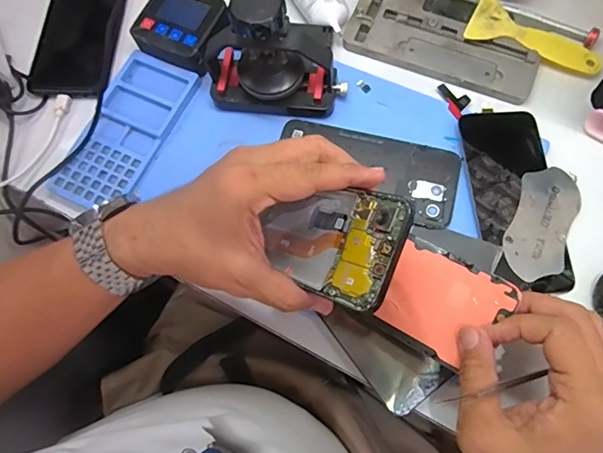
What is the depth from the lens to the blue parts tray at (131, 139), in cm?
40.5
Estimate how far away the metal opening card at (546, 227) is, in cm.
37.6
